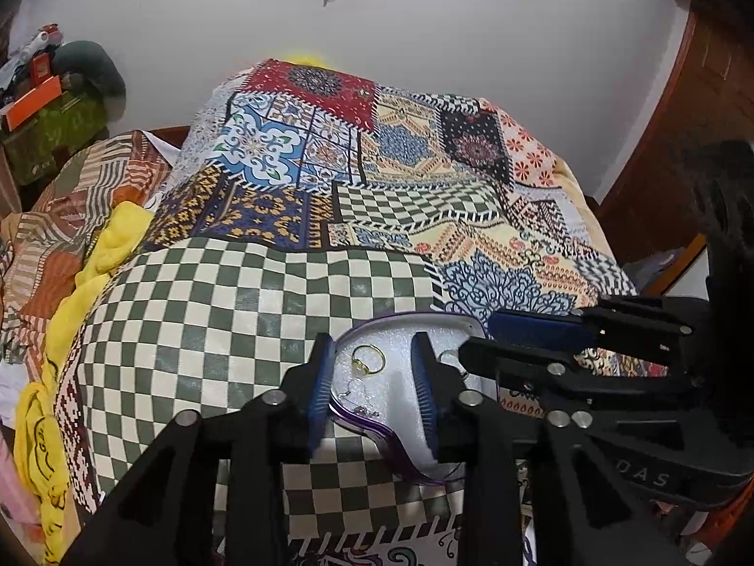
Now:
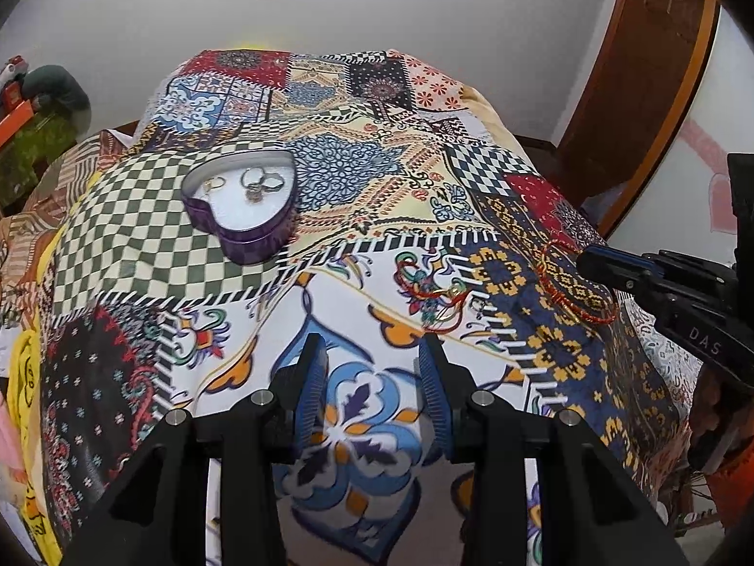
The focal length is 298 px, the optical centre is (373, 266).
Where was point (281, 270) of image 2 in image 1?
hidden
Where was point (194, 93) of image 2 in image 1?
[266, 122]
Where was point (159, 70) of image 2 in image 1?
[208, 65]
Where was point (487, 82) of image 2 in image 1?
[543, 130]
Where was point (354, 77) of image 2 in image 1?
[446, 128]
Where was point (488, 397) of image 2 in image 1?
on the gripper
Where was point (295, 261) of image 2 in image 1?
hidden
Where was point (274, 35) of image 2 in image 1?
[337, 50]
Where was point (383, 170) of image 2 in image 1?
hidden
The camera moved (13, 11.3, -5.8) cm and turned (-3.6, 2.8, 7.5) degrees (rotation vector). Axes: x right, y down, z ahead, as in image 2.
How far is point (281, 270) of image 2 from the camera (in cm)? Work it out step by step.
In image 1: hidden, so can't triangulate
Estimated depth ≈ 19.1 cm
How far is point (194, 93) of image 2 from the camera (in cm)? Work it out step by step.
In image 1: (266, 122)
Lens distortion: too large to triangulate
Estimated depth ≈ 39.6 cm
